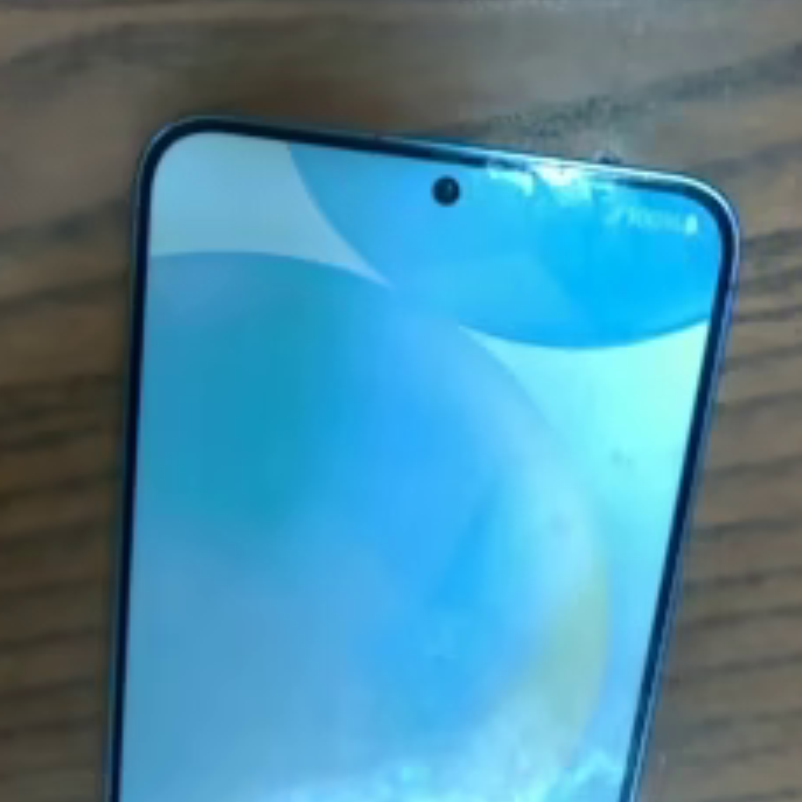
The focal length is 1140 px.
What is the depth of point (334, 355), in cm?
14.5
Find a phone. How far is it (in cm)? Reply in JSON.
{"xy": [432, 309], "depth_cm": 14.4}
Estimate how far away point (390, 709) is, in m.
0.16
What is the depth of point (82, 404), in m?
0.15
